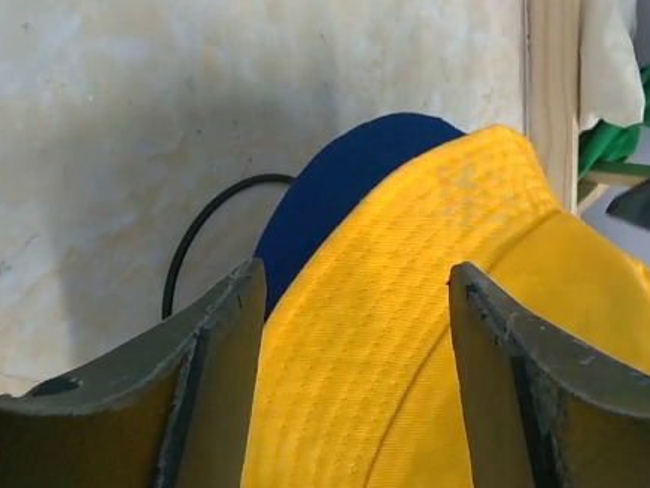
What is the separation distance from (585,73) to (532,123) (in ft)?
0.243

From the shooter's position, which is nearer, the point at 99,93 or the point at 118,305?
the point at 99,93

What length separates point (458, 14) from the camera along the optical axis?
18.85 inches

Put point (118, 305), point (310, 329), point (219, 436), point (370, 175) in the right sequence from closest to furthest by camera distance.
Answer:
point (219, 436), point (310, 329), point (370, 175), point (118, 305)

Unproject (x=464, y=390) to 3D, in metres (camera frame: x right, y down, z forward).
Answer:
(0.031, 0.033, 0.132)

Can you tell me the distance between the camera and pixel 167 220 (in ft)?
1.001

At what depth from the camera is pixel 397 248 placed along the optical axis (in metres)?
0.201

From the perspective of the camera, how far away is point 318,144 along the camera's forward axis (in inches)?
14.96

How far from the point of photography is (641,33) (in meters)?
0.733

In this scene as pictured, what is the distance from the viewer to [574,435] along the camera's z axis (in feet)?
0.211

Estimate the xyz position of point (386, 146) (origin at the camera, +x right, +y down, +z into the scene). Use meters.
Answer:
(0.027, -0.042, 0.251)

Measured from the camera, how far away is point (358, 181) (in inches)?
9.30

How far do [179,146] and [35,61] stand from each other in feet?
0.261

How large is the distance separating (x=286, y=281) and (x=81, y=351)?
0.129 meters

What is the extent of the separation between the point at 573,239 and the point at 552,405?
0.162 meters

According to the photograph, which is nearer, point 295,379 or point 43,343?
point 295,379

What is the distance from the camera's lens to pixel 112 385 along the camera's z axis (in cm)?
7.8

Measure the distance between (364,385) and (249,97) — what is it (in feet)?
0.639

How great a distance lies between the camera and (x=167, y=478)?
0.080 meters

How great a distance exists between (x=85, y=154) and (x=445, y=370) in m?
0.185

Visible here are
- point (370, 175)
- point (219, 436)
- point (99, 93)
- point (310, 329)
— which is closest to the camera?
point (219, 436)

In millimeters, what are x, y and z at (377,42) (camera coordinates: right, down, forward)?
(38, -144, 406)

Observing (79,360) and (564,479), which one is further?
(79,360)
